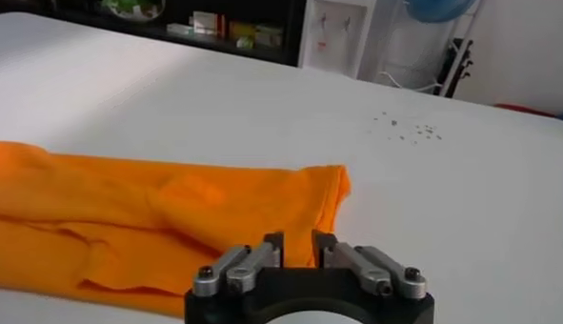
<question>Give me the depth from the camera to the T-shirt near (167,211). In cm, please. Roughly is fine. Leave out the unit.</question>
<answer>28</answer>
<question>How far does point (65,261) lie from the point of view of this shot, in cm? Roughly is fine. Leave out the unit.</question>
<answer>25</answer>
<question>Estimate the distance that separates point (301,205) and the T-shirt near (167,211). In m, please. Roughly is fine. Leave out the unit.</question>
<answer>0.13</answer>
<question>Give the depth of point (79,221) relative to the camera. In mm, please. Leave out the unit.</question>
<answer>274</answer>
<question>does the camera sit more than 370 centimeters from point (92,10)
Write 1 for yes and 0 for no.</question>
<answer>0</answer>
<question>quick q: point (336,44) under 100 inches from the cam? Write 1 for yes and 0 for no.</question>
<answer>1</answer>
